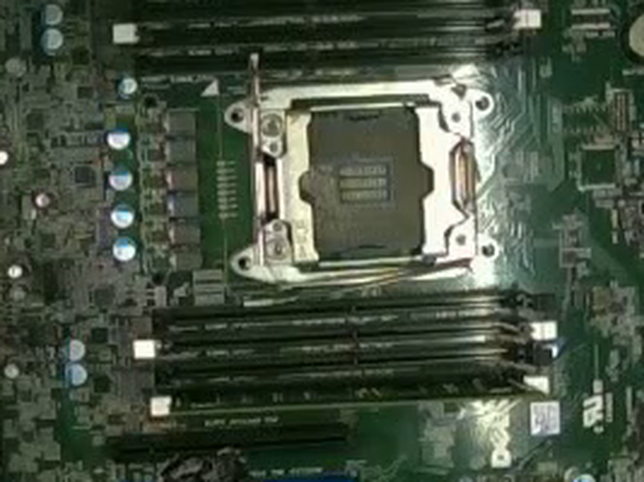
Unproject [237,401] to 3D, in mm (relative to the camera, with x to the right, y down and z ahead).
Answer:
(-33, 61, 362)

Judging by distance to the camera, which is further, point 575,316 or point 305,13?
point 575,316

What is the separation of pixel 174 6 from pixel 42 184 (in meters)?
0.083

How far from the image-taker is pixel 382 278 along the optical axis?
1.214ft

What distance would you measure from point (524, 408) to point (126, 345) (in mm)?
156

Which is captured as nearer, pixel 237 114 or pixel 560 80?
pixel 237 114

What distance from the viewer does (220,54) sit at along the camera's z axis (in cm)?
35.4

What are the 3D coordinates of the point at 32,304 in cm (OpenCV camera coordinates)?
(-10.8, 2.4, 34.5)

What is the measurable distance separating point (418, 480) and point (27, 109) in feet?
0.678

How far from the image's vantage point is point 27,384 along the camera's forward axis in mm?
349

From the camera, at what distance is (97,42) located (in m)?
0.345

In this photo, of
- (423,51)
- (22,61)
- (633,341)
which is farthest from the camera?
(633,341)

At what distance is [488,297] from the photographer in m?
0.379

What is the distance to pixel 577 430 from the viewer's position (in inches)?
15.41

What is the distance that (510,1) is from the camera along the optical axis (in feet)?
1.208

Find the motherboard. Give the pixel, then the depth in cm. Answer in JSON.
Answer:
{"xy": [625, 259], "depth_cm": 39.1}

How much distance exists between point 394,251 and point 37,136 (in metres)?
0.142

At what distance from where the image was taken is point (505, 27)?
37.0cm
